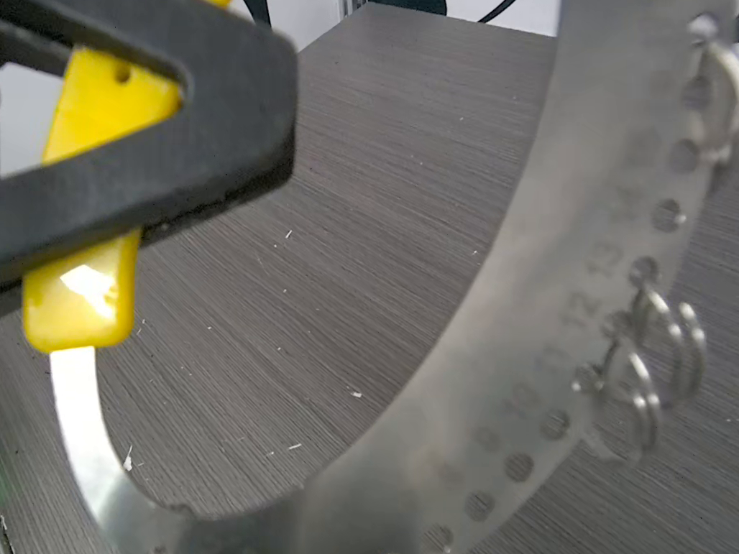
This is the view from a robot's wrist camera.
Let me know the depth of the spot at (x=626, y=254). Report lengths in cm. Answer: 8.5 cm.
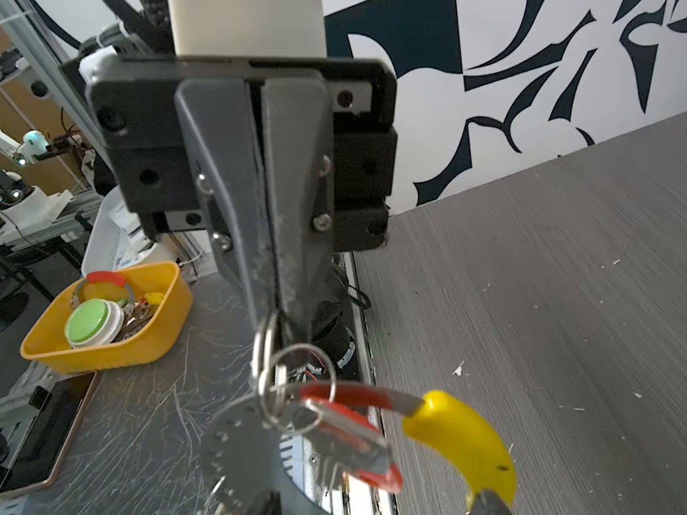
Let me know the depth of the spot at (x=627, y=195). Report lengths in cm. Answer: 55.2 cm.
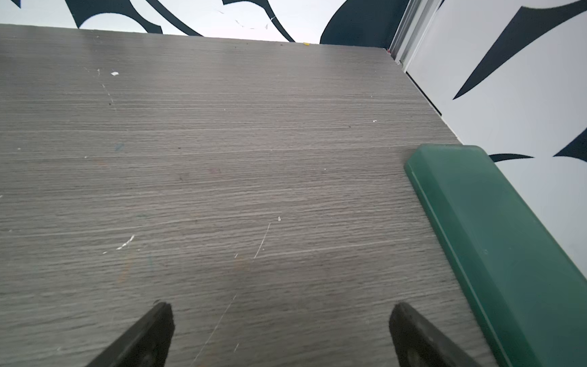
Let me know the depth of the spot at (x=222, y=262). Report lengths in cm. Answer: 15.4 cm.
